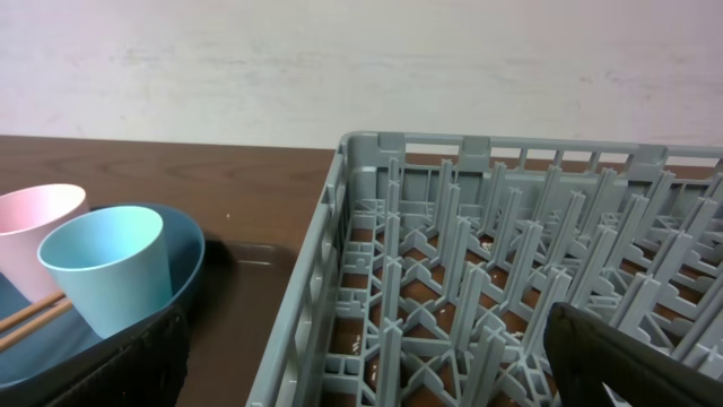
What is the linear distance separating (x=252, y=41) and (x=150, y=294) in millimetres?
418

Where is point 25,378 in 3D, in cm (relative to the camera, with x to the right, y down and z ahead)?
(-23.1, 12.3, 25.3)

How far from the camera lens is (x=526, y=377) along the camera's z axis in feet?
0.810

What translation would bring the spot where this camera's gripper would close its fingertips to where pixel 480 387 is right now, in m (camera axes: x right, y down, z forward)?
(0.069, 0.069, 0.110)

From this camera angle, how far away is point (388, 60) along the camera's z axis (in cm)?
53.7

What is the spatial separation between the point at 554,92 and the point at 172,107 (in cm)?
60.2

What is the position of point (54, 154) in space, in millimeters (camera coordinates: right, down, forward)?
(-493, -77, 590)

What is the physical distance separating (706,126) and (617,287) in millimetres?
406

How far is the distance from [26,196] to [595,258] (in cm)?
46.1

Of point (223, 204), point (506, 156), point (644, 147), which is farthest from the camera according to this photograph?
point (506, 156)

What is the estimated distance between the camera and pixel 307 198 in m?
0.481

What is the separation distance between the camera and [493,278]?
0.341m

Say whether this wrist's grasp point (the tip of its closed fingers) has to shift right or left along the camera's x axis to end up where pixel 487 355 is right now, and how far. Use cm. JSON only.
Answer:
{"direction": "right", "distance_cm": 6.8}

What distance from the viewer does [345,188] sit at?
0.364 m

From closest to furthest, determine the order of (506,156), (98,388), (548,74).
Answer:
(98,388)
(548,74)
(506,156)

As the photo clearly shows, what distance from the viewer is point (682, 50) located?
19.47 inches

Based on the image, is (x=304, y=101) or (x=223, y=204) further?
(x=304, y=101)

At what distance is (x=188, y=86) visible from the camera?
1.920 feet

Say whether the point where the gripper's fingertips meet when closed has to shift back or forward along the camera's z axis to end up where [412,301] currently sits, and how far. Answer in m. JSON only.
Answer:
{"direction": "forward", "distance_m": 0.204}

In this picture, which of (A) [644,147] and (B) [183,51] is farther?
(B) [183,51]

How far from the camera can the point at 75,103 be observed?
618 millimetres

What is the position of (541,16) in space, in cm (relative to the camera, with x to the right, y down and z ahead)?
(24.7, -25.0, 48.9)

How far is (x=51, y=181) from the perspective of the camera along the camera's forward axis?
1.674 ft

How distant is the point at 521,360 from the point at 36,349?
14.05 inches

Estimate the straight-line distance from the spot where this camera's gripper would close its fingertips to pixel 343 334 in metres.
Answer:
0.207

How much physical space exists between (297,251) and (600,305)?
0.281 meters

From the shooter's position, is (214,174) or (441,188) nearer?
(441,188)
